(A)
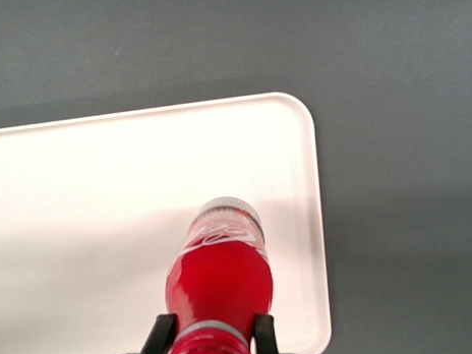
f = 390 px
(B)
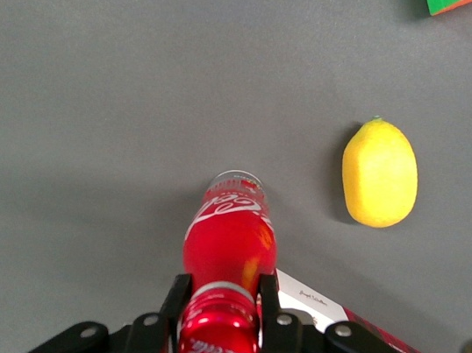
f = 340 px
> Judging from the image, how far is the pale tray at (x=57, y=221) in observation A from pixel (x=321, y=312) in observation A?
10.9 inches
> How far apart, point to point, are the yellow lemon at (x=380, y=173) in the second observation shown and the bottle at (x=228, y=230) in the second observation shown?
5.2 inches
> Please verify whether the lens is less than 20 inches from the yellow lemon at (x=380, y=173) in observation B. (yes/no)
yes
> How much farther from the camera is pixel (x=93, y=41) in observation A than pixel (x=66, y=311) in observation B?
1.9 inches
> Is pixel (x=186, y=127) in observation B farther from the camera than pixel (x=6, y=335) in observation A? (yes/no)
no
